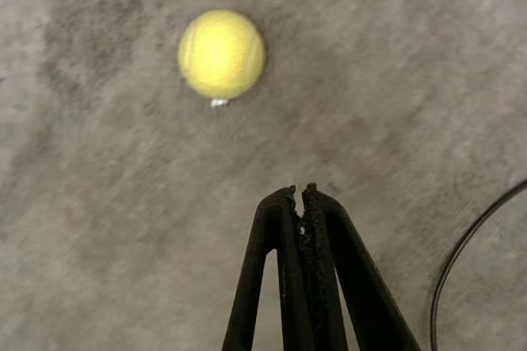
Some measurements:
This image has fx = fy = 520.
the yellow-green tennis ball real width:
0.06 m
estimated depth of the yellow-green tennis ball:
0.37 m
